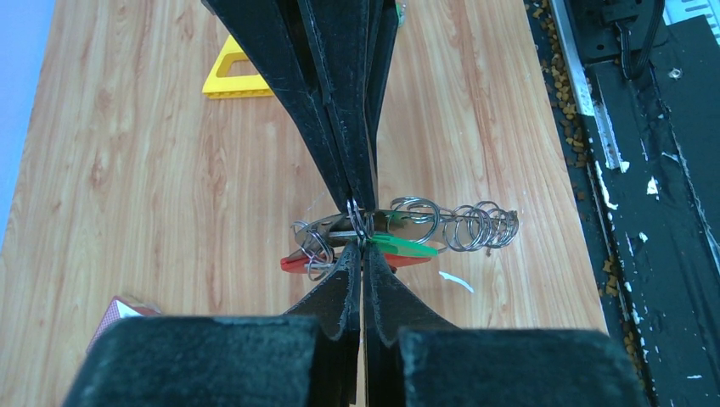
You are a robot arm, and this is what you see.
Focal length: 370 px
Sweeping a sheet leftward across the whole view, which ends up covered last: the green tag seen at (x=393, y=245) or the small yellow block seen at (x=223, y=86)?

The small yellow block.

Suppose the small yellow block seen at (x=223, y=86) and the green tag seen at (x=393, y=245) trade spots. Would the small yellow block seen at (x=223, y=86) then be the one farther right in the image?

Yes.

